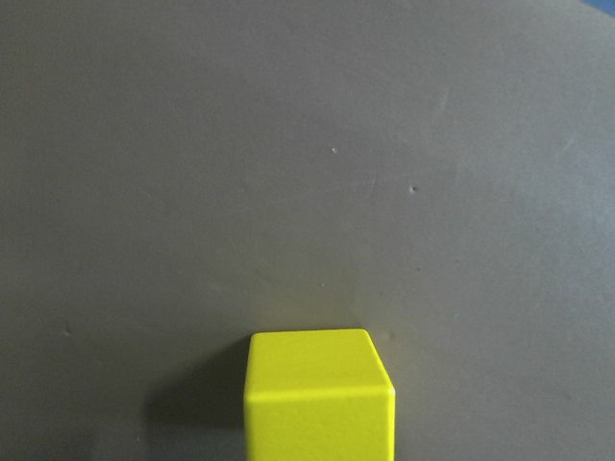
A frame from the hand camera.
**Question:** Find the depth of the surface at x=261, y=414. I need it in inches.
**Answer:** I'd estimate 5.6 inches.

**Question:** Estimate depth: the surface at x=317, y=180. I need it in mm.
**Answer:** Roughly 178 millimeters from the viewpoint.

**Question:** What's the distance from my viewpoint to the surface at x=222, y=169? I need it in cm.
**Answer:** About 17.5 centimeters from the camera.

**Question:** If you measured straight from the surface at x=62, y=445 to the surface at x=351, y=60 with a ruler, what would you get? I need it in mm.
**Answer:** Somewhere around 202 millimeters.

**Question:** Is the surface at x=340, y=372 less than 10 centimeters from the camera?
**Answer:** No

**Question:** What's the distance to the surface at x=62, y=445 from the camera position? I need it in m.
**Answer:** About 0.193 meters.

